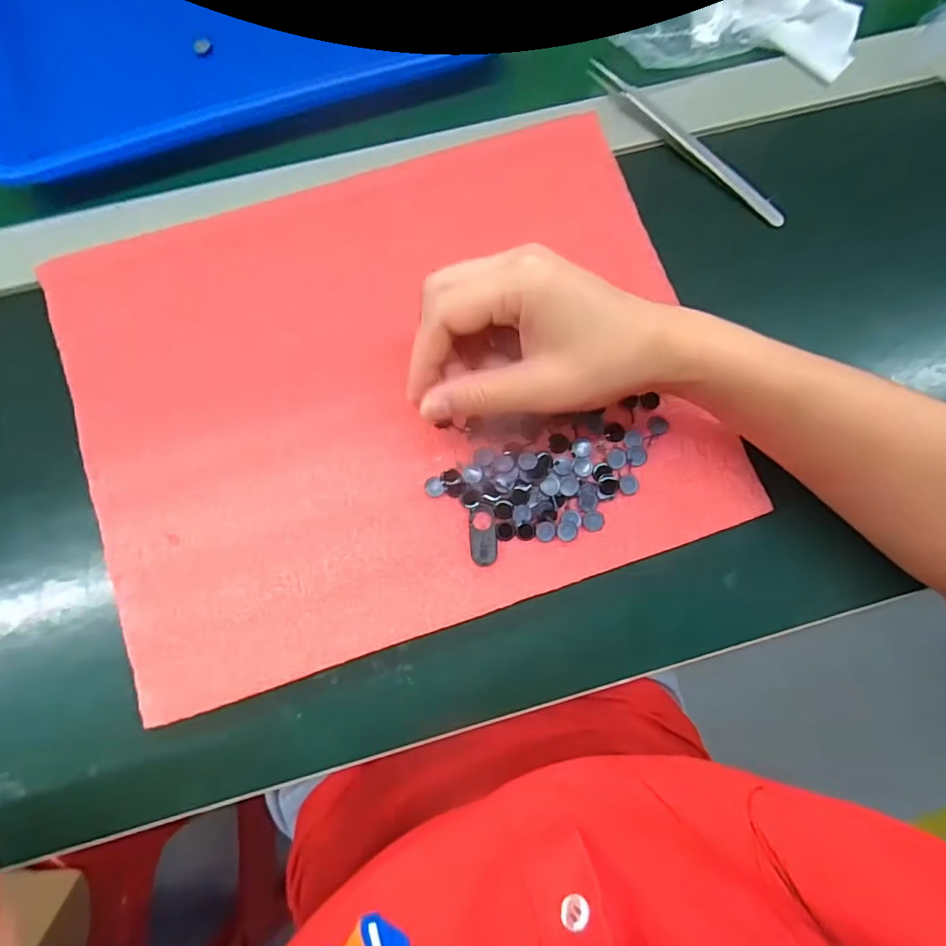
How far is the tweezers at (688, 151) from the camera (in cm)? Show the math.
Edge pixels: (589, 64), (784, 225)
Actual size across the view ≈ 15.8 cm
Apparent size = sqrt((784 - 589)^2 + (225 - 64)^2) = 253 px
Focal length ≈ 530 px
Depth = focal length * actual size / apparent size = 530 * 15.8 / 253 = 33.1 cm
